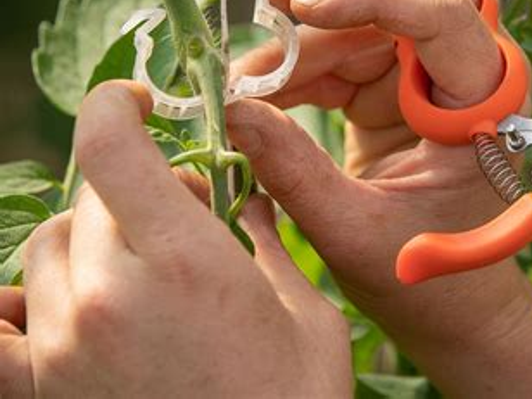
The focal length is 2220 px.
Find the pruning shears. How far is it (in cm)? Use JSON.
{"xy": [517, 139], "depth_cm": 78.9}
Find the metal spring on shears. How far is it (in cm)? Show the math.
Pixel: (498, 168)
Opposite edges: (477, 133), (517, 199)
Span in pixels = sqrt((517 - 477)**2 + (199 - 133)**2) = 77 px
Actual span ~ 2.6 cm
Distance = focal length * actual span / span in pixels = 2220 * 2.6 / 77 = 75.0 cm
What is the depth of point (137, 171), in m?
0.682
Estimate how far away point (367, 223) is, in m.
0.798
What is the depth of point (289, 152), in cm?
77.8
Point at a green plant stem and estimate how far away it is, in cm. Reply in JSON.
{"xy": [194, 54], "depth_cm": 71.1}
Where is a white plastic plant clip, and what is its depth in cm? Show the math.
Pixel: (240, 83)
Opposite edges: (133, 71), (297, 45)
Span in pixels = sqrt((297 - 133)**2 + (71 - 45)**2) = 166 px
Actual span ~ 5.7 cm
Distance = focal length * actual span / span in pixels = 2220 * 5.7 / 166 = 76.2 cm
